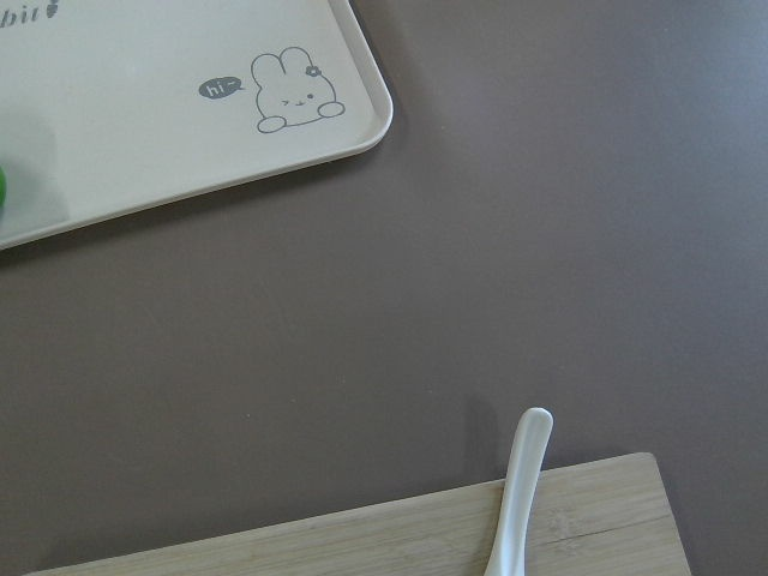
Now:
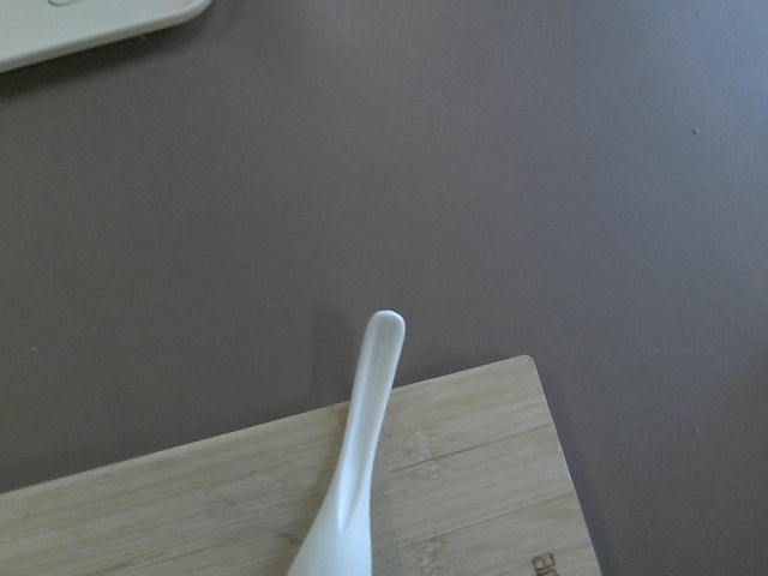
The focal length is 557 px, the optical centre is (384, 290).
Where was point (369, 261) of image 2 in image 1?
[513, 361]
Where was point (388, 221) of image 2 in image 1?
[528, 328]
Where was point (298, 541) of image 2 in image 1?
out of view
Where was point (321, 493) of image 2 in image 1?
[481, 558]
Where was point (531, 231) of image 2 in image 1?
[648, 343]
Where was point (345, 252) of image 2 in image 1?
[493, 352]
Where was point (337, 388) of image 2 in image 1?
[486, 466]
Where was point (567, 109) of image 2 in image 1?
[678, 240]
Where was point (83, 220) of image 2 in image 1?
[289, 313]
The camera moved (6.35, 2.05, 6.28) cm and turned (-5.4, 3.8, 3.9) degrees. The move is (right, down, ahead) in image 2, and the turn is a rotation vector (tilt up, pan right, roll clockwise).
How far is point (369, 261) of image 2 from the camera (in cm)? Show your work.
In image 1: (513, 361)
Lens distortion: small
Without the rotation = (513, 361) rotated by (5.4, -3.8, -3.9) degrees = (477, 300)
Disparity in x = 477 − 369 = 108 px
Pixels from centre = 477 − 384 = 93 px
Depth = (focal length × move right − pixels from centre × move ahead) / disparity = (557 × 6.35 − 93 × 6.28) / 108 = (3536.95 − 584.04) / 108 = 2952.91 / 108 = 27.3 cm
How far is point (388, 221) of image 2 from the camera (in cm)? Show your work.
In image 1: (528, 328)
Lens distortion: small
Without the rotation = (528, 328) rotated by (5.4, -3.8, -3.9) degrees = (489, 267)
Disparity in x = 489 − 388 = 101 px
Pixels from centre = 489 − 384 = 105 px
Depth = (focal length × move right − pixels from centre × move ahead) / disparity = (557 × 6.35 − 105 × 6.28) / 101 = (3536.95 − 659.4) / 101 = 2877.55 / 101 = 28.5 cm
